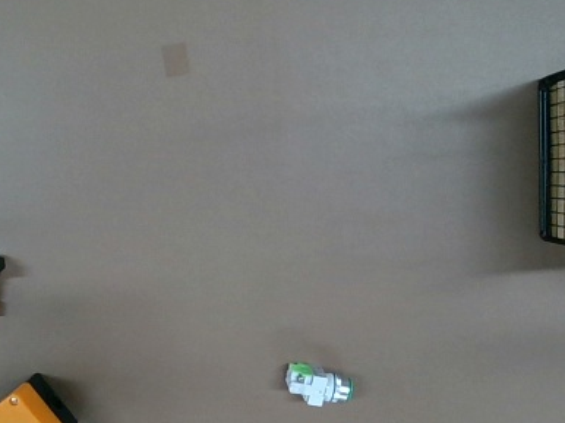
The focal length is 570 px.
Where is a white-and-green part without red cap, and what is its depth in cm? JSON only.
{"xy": [321, 387], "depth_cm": 55.7}
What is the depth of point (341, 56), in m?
0.542
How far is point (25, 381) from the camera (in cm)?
59.7
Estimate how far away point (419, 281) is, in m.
0.576
